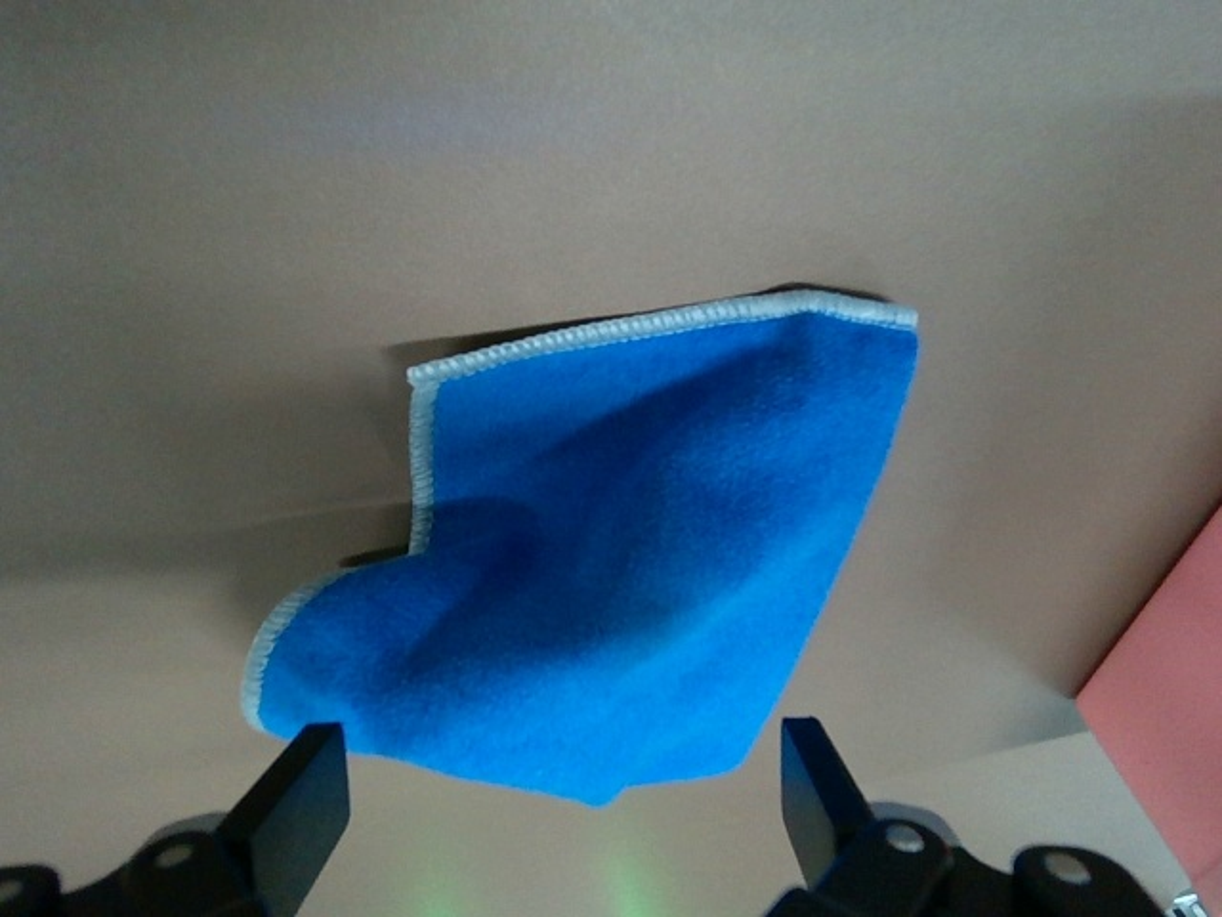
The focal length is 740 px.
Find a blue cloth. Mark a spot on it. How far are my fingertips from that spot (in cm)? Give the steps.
Where the fingertips would meet: at (566, 730), depth ≈ 16.4 cm
Blue cloth: at (642, 488), depth ≈ 18.3 cm
Forward = object depth - fingertip depth = 18.3 - 16.4 = 1.9 cm
Right of the fingertips ≈ 1.7 cm
Down from the fingertips ≈ -5.3 cm
Distance = √(forward² + right² + down²) = √(1.9² + 1.7² + (-5.3)²) = 5.9 cm
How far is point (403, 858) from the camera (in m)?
0.325
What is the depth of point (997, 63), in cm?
16.1
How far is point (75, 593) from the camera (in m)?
0.193
